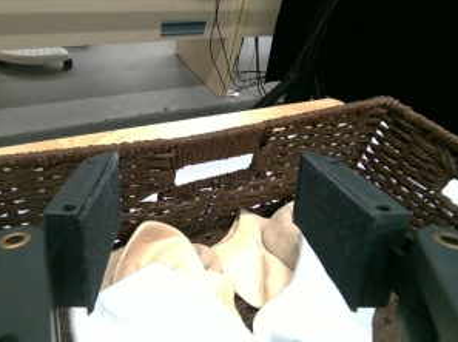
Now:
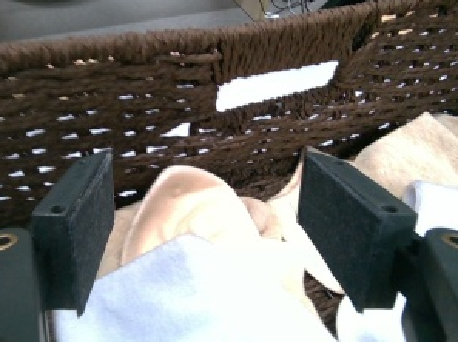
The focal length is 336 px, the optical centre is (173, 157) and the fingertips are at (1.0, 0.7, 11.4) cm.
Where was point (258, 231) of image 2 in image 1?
[204, 267]
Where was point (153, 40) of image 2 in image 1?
[137, 147]
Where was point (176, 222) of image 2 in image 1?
[148, 260]
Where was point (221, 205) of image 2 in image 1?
[179, 248]
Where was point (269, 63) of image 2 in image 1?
[206, 157]
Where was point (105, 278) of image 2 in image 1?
[104, 290]
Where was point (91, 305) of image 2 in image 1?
[95, 308]
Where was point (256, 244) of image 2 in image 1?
[202, 274]
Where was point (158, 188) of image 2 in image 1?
[136, 236]
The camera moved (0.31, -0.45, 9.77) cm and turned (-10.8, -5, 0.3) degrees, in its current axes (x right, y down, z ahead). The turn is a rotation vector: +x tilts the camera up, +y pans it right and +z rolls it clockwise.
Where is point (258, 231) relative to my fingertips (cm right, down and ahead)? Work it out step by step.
Same point in image 1: (204, 267)
Lens distortion: small
Without the rotation = (204, 267) rotated by (10.8, 5, -0.3) degrees = (232, 201)
Shift in y = 201 - 231 = -30 px
Pixels from centre = 201 - 157 = 44 px
Depth = (focal length · move down - pixels from centre · move ahead) / shift = (336 · (-0.45) - 44 · 9.77) / (-30) = (-151.2 - 429.88) / (-30) = -581.08 / (-30) = 19.4 cm
Right of the camera = (x - centre x) · depth / focal length = (258 - 173) · 19.4 / 336 = 4.9 cm
Down from the camera = (y - centre y) · depth / focal length = (231 - 157) · 19.4 / 336 = 4.3 cm
Offset = (right, down, depth) - fingertips = (4.9, 4.3, 19.4) - (1.0, 0.7, 11.4) = (3.9, 3.6, 8.0) cm
If I closed now, would that point be between the fingertips? no
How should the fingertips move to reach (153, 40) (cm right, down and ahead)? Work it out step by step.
Same point in image 1: (137, 147)
Lens distortion: small
Without the rotation = (137, 147) rotated by (10.8, 5, -0.3) degrees = (166, 83)
Shift in y = 83 - 40 = 43 px
Pixels from centre = 83 - 157 = -74 px
Depth = (focal length · move down - pixels from centre · move ahead) / shift = (336 · (-0.45) - (-74) · 9.77) / 43 = (-151.2 - (-722.98)) / 43 = 571.78 / 43 = 13.3 cm
Right of the camera = (x - centre x) · depth / focal length = (153 - 173) · 13.3 / 336 = -0.8 cm
Down from the camera = (y - centre y) · depth / focal length = (40 - 157) · 13.3 / 336 = -4.6 cm
Offset = (right, down, depth) - fingertips = (-0.8, -4.6, 13.3) - (1.0, 0.7, 11.4) = (-1.8, -5.3, 1.9) cm
If I closed now, would that point be between the fingertips? no
